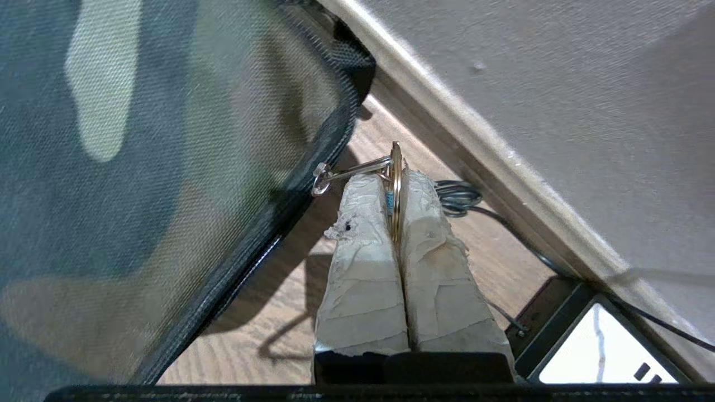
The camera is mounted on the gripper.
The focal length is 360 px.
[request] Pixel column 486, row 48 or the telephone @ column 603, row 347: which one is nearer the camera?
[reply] Pixel column 486, row 48 is in front.
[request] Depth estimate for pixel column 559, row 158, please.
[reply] Estimated at 0.218 m.
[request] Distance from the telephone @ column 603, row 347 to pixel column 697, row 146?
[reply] That's roughly 0.202 m.
